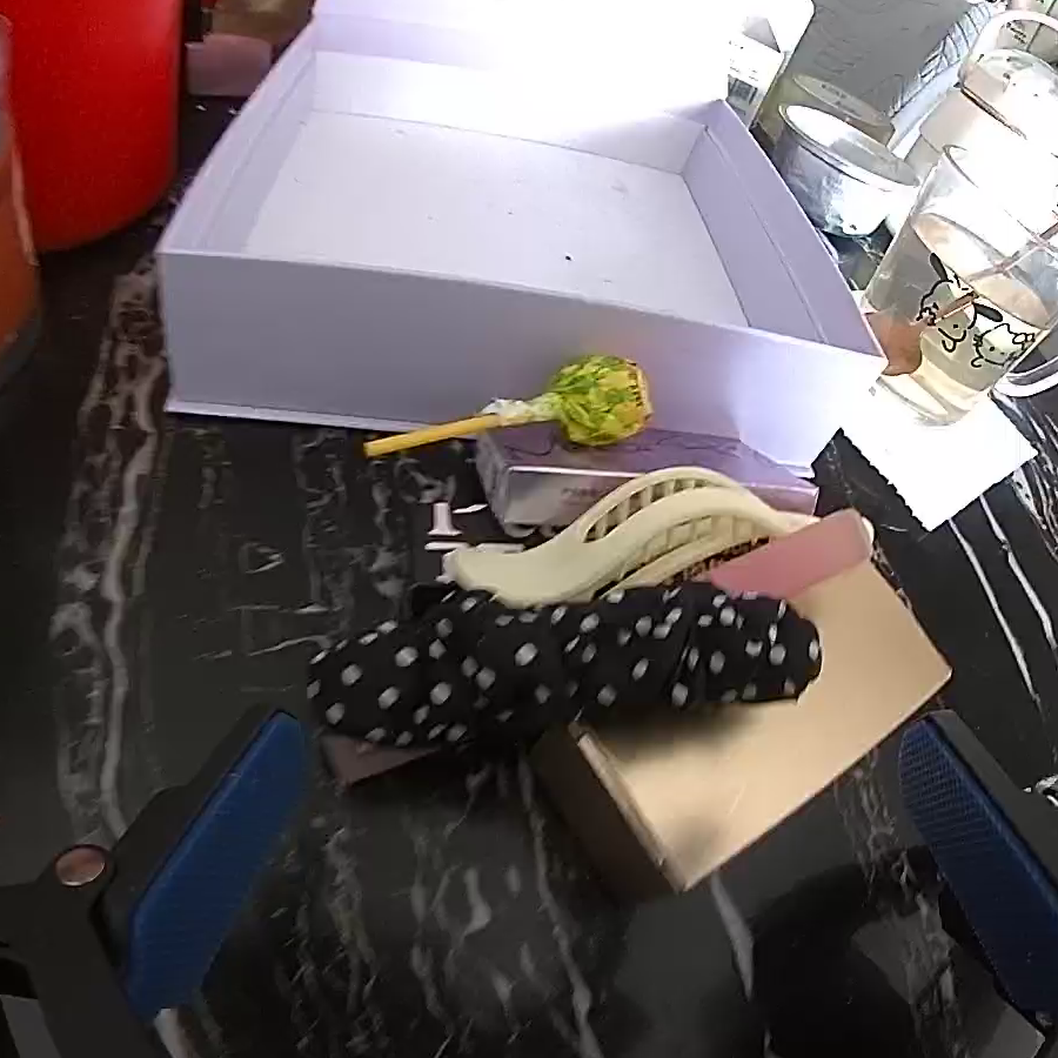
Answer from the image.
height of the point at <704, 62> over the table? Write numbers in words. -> seven centimetres
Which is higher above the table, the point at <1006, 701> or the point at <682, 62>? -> the point at <682, 62>
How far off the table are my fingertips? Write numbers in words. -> five centimetres
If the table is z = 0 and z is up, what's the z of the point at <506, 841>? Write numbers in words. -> zero centimetres
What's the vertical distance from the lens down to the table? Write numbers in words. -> seventeen centimetres
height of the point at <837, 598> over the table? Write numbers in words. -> four centimetres
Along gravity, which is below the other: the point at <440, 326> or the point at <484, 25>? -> the point at <440, 326>
